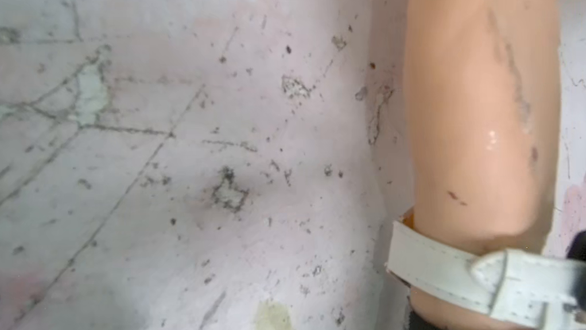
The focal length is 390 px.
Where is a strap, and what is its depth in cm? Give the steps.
Location: (514, 286)
Opposite edges: (483, 313), (496, 251)
Span in the image = √((496 − 483)² + (313 − 251)²) = 63 px
Physical span ≈ 1.7 cm
Distance = focal length × physical span / span in the image = 390 × 1.7 / 63 = 10.5 cm
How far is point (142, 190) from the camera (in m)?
0.100
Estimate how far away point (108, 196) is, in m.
0.096
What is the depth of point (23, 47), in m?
0.082
